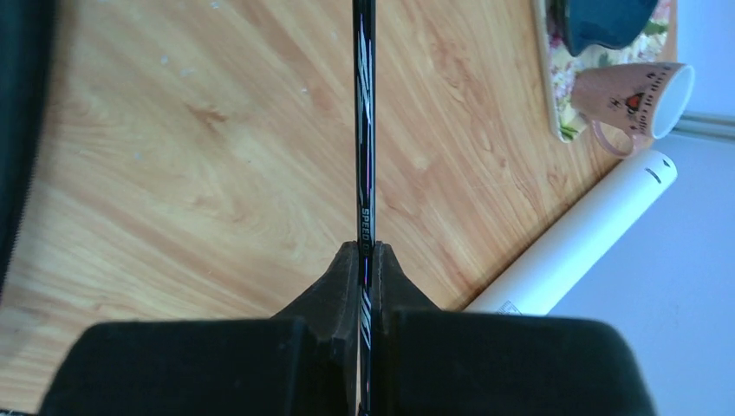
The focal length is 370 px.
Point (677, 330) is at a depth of 48.7 centimeters.
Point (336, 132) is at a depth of 26.7 centimeters.
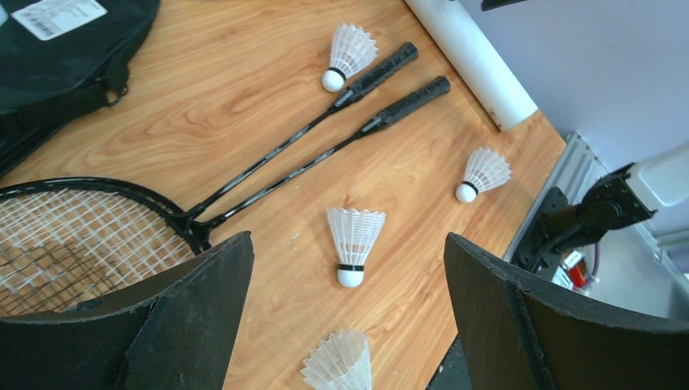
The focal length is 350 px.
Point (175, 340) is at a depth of 8.3 centimeters.
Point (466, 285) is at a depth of 12.1 centimeters.
